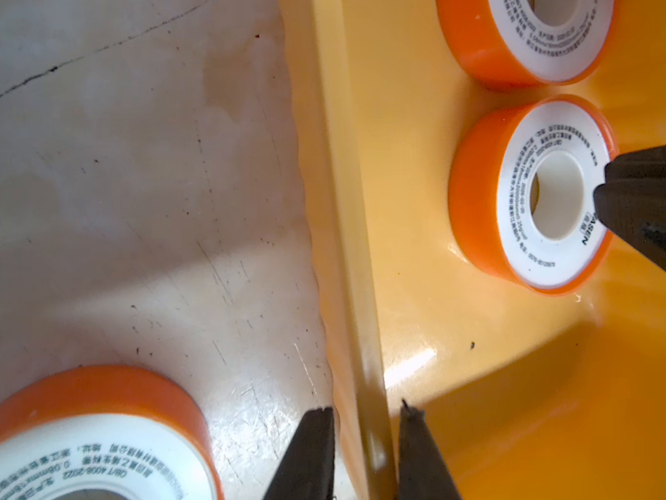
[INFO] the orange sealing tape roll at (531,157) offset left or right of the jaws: 2.5 inches right
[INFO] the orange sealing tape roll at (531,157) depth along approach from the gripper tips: 3.1 inches
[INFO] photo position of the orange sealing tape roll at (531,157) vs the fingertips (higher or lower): higher
